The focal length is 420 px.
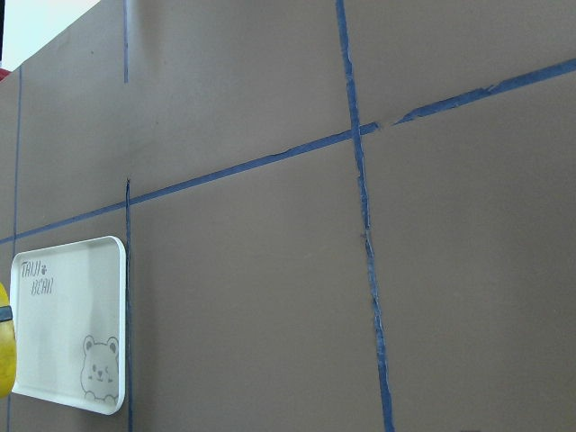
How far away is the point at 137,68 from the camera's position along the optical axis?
0.68 metres

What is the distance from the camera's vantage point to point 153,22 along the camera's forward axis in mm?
668

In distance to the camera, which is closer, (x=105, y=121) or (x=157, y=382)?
(x=157, y=382)

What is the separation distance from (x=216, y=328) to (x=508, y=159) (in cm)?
37.7

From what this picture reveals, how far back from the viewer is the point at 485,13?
0.37m

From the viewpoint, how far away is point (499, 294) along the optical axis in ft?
1.13

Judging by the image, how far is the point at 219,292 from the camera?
1.729 feet

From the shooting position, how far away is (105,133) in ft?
2.35

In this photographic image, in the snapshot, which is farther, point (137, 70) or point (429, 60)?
point (137, 70)

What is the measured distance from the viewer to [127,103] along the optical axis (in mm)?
688

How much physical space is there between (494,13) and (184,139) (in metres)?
0.41

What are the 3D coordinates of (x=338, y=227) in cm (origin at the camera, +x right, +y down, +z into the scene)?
(5.2, 1.3, 43.8)

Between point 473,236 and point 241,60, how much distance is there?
36.3 centimetres

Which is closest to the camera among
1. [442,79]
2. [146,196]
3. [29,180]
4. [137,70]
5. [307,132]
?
[442,79]

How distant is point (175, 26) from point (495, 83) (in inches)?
18.73

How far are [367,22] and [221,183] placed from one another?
0.846 ft

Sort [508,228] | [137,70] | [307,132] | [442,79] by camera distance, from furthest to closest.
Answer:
[137,70]
[307,132]
[442,79]
[508,228]

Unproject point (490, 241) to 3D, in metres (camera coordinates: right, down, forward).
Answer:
(0.171, 0.023, 0.353)

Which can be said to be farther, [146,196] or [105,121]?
[105,121]

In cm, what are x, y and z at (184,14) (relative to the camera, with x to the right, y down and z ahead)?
(-15.8, -30.0, 62.4)

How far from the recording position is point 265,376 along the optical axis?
0.47m

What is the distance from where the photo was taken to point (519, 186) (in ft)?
1.13

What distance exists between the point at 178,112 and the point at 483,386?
50.9 cm
